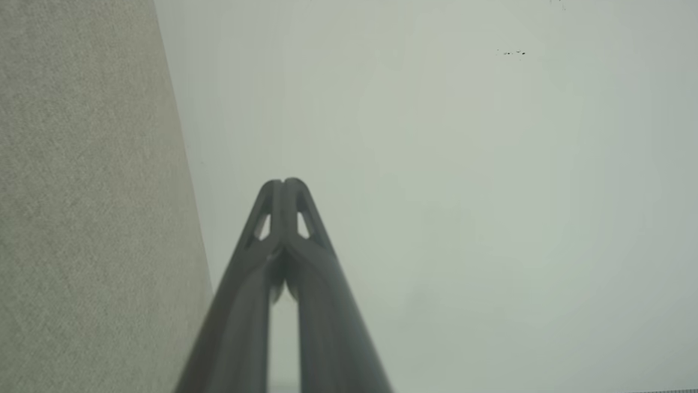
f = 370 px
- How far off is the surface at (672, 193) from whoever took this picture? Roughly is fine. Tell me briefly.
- Maybe 0.86 m.
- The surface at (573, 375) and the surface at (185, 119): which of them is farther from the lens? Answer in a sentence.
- My answer is the surface at (573, 375).
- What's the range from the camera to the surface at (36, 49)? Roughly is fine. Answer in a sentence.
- The depth is 0.16 m.
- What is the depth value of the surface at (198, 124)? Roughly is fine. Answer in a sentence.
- I'd say 0.64 m.
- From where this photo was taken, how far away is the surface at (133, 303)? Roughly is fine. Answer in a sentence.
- I'd estimate 0.28 m.
